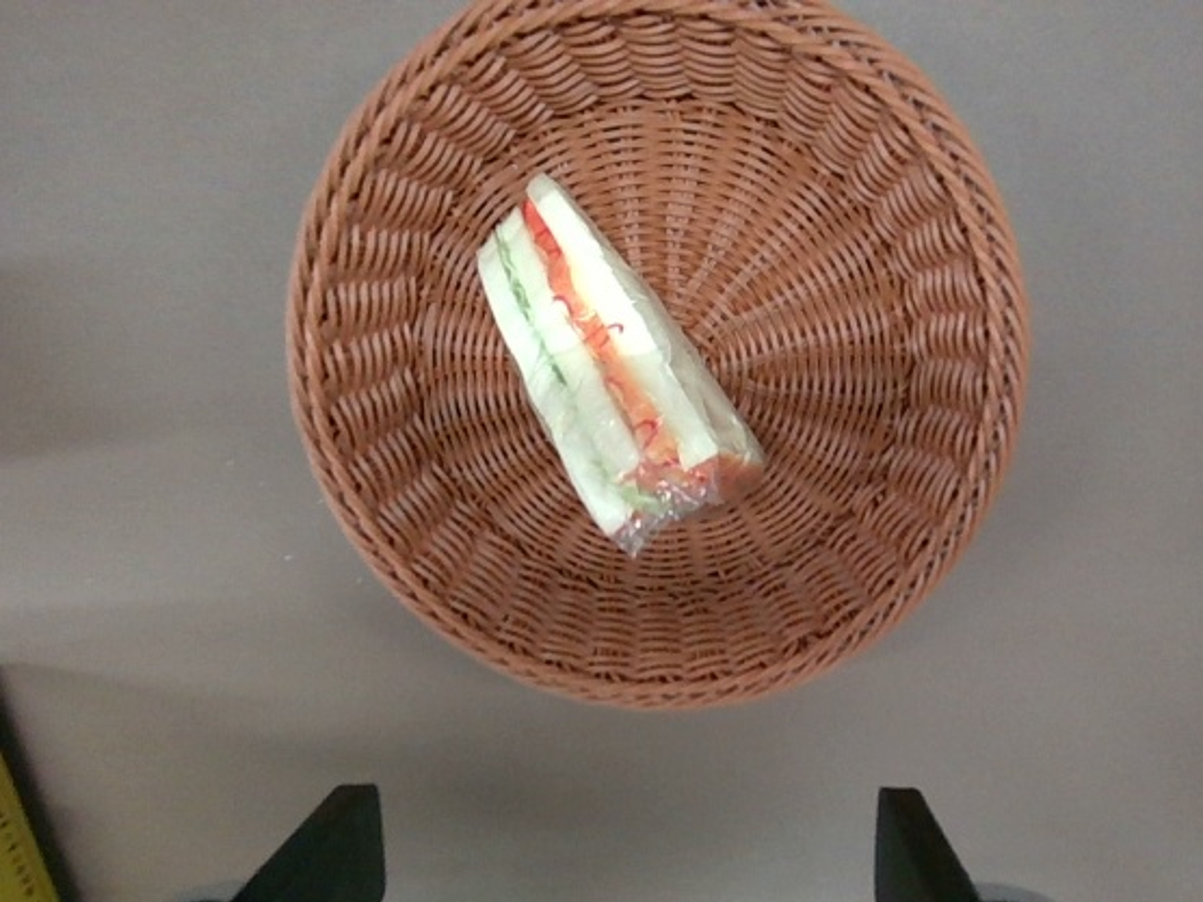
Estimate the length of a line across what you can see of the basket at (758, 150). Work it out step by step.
True size ≈ 28.7 cm
Edges: (291, 353), (1026, 353)
Size in the image = 1026 − 291 = 735 px
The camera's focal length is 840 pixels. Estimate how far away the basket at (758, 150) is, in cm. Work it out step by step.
Depth = focal length × true size ÷ size in the image = 840 × 28.7 ÷ 735 = 32.8 cm
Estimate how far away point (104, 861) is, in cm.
48.1
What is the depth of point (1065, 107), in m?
0.35
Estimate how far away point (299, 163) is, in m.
0.35
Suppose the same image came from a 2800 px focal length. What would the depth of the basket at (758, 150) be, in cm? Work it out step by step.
Depth = focal length × true size ÷ size in the image = 2800 × 28.7 ÷ 735 = 109.3 cm
